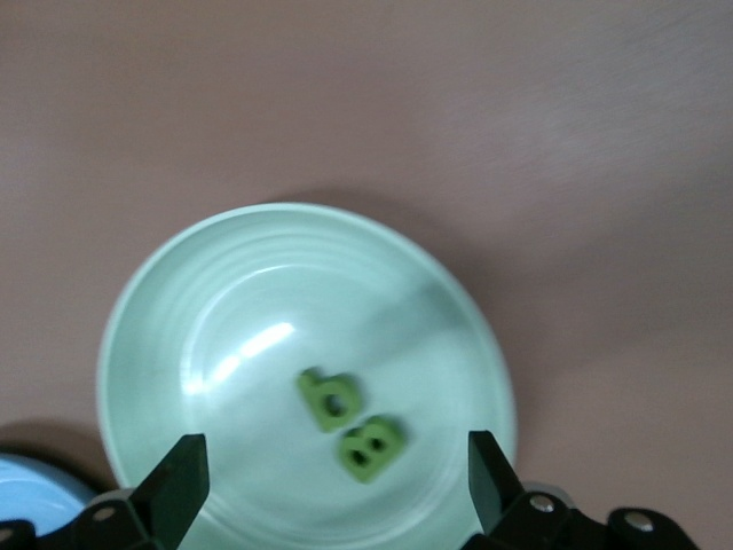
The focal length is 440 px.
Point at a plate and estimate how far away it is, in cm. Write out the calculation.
Location: (293, 332)
Opposite edges: (99, 376), (507, 376)
Span in the image = 507 - 99 = 408 px
Actual span: about 19.4 cm
Depth = focal length * actual span / span in the image = 440 * 19.4 / 408 = 20.9 cm
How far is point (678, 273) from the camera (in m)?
0.191
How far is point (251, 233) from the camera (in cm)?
20.7
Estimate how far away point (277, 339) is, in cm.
22.4
